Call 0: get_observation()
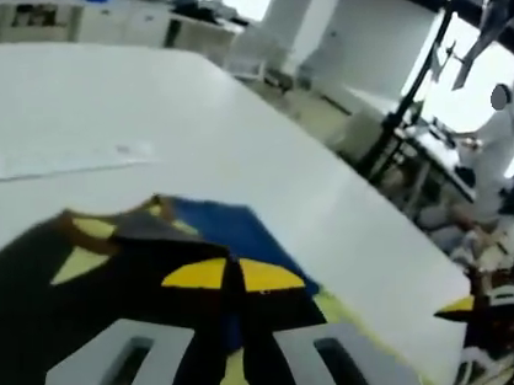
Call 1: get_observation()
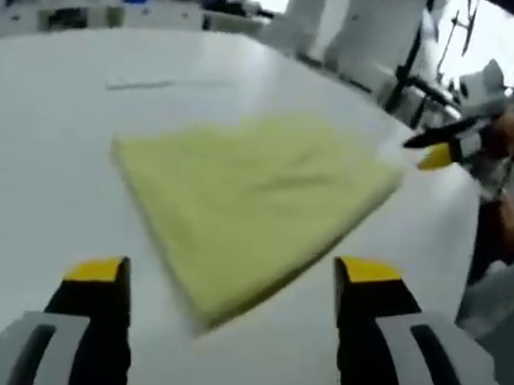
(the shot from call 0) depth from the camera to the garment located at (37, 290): 15 centimeters.
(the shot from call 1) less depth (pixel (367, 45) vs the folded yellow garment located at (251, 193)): The folded yellow garment located at (251, 193).
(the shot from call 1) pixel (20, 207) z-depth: 16 centimeters.
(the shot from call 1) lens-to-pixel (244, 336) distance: 16 centimeters.
